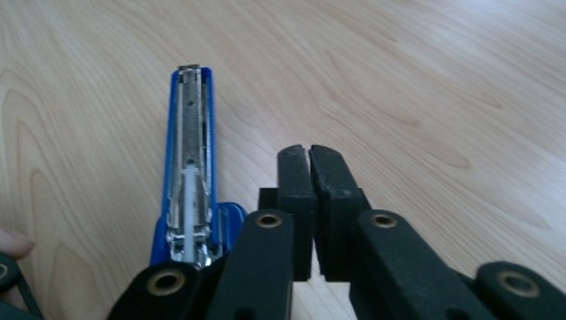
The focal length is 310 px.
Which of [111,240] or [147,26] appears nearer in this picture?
[111,240]

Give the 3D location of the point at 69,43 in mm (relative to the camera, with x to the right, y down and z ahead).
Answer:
(-186, -101, 268)

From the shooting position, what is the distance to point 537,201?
7.16 inches

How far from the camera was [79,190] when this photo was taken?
0.615ft

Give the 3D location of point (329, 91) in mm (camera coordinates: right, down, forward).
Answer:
(35, -52, 234)

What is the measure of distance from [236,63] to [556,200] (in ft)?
0.765

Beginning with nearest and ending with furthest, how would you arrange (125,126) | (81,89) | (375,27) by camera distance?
(125,126), (81,89), (375,27)

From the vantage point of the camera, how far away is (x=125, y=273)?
0.526 feet

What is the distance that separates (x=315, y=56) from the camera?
0.257 meters

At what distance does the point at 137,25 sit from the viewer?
0.283 meters

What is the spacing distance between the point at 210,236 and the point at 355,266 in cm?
8.2

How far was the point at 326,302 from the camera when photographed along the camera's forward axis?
0.152m

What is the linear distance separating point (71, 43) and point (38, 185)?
0.145 metres

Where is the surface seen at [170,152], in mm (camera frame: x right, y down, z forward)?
(-58, -4, 161)

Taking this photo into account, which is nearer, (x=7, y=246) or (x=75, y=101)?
(x=7, y=246)

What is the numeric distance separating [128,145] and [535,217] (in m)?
0.251

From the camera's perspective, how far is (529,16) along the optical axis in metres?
0.288

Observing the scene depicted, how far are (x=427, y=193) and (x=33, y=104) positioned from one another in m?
0.280

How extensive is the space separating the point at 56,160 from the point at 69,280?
0.083 metres

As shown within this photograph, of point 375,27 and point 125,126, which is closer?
point 125,126

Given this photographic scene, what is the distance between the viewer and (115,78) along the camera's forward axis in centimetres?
24.3

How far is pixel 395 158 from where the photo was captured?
0.653 ft

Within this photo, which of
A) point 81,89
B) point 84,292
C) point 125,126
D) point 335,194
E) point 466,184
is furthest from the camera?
point 81,89
